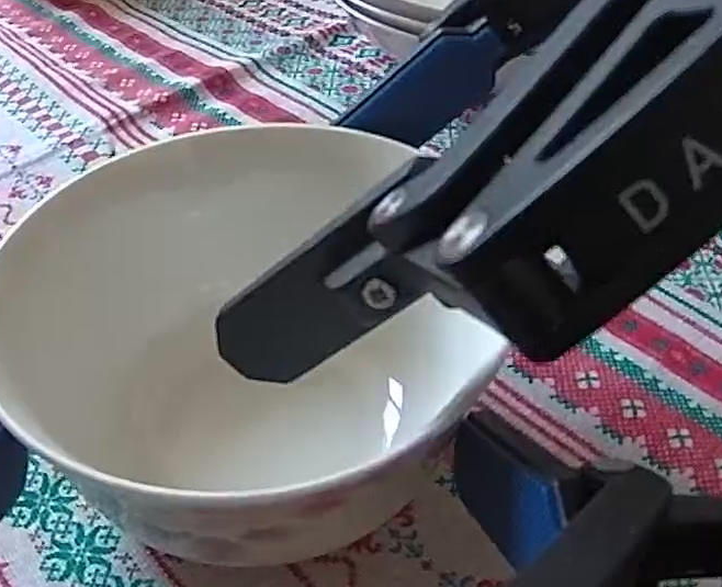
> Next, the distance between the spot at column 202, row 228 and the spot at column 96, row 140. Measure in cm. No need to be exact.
13
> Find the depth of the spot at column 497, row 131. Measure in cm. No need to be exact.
10
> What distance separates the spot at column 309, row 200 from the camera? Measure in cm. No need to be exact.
19
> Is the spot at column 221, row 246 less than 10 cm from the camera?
No.
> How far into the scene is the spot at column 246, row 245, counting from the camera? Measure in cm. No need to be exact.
19
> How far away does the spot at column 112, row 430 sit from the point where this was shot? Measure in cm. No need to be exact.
17
